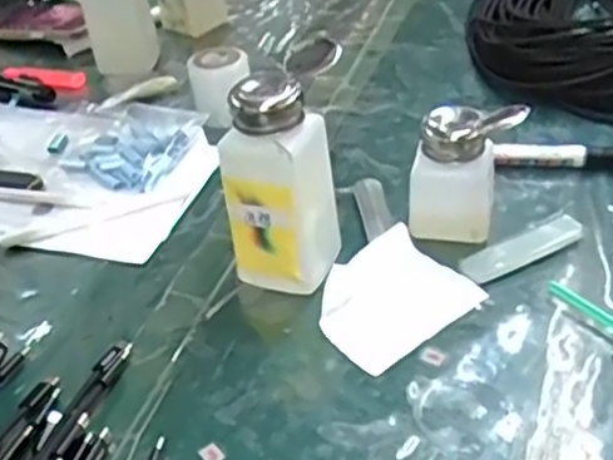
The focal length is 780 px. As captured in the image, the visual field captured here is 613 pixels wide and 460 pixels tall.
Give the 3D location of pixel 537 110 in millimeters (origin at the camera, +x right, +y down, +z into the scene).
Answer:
(192, -99, 645)

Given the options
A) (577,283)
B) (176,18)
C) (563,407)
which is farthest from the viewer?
(176,18)

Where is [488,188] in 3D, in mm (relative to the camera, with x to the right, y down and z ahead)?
(114, -26, 487)

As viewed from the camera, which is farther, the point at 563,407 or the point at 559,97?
the point at 559,97

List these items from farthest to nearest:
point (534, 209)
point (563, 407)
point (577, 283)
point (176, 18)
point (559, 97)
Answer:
point (176, 18) > point (559, 97) > point (534, 209) > point (577, 283) > point (563, 407)

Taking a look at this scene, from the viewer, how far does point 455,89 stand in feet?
2.284

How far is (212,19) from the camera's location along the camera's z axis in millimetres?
842

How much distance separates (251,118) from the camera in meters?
0.427

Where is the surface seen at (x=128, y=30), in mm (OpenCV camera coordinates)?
(-165, -185, 758)

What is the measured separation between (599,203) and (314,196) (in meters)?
0.211

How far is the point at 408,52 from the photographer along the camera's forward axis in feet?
2.469

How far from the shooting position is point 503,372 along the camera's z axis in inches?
16.21

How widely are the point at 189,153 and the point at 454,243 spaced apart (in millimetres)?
232

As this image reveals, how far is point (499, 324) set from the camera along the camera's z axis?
441 millimetres

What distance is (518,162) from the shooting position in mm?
575

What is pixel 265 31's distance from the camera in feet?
2.702

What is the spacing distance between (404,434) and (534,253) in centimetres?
16.2

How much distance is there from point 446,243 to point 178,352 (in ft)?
0.602

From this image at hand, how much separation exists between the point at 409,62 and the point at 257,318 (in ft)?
1.178

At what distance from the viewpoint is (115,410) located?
1.384ft

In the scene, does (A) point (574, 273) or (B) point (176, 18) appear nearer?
(A) point (574, 273)

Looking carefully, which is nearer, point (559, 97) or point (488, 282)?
point (488, 282)

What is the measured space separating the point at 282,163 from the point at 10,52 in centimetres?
54.6
